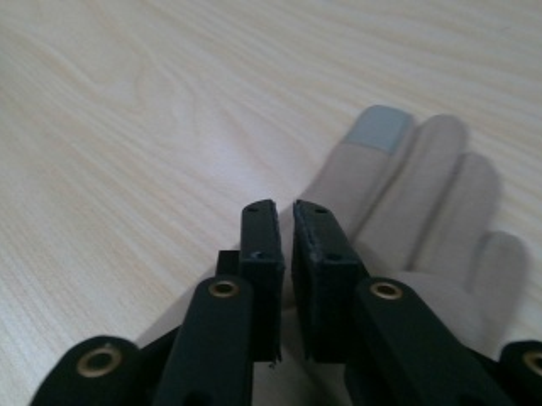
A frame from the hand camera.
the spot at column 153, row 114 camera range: 168 millimetres
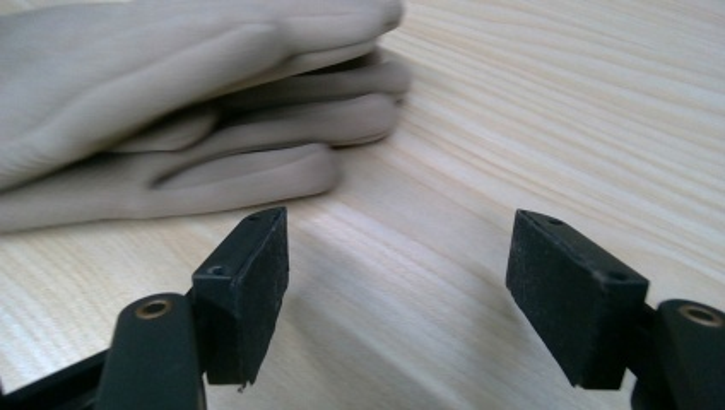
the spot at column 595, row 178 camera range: 135 millimetres
